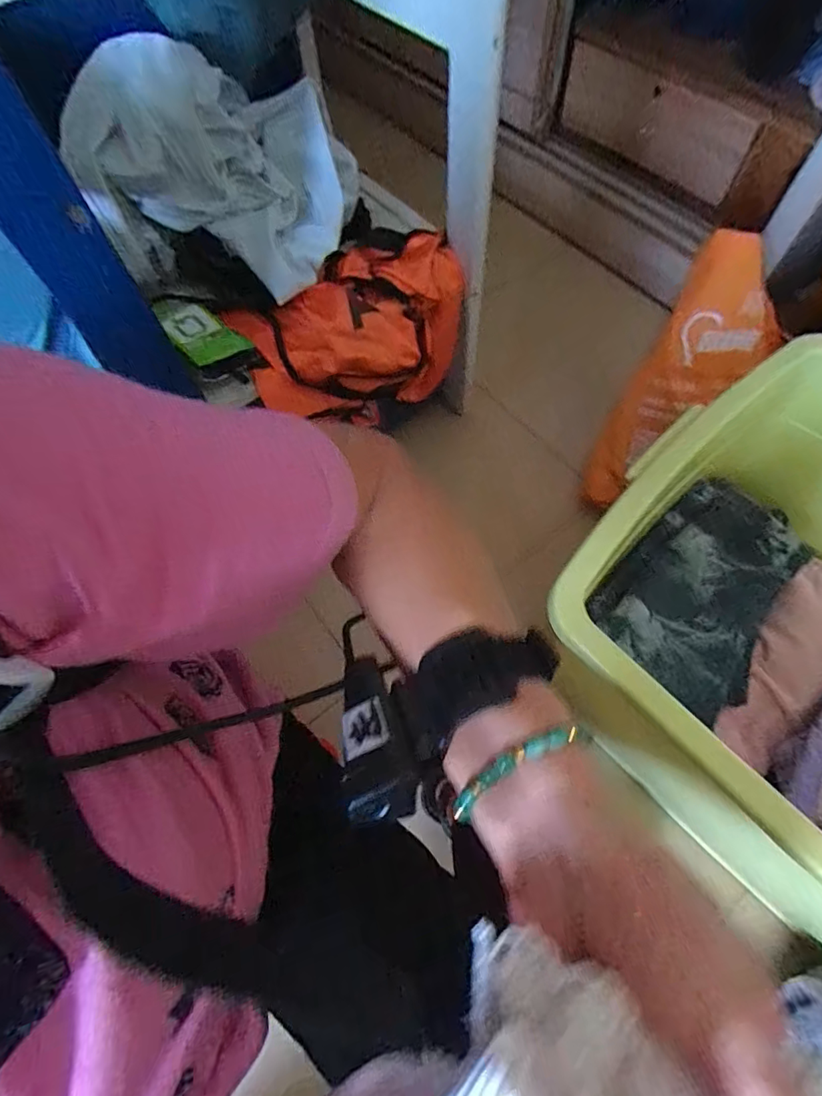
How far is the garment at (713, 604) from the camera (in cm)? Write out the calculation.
Opposite edges: (786, 515), (645, 670)
Actual span: about 24.1 cm
Apparent span = sqrt((786 - 645)^2 + (670 - 515)^2) = 210 px
Focal length: about 490 px
Distance = focal length * actual span / apparent span = 490 * 24.1 / 210 = 56.2 cm
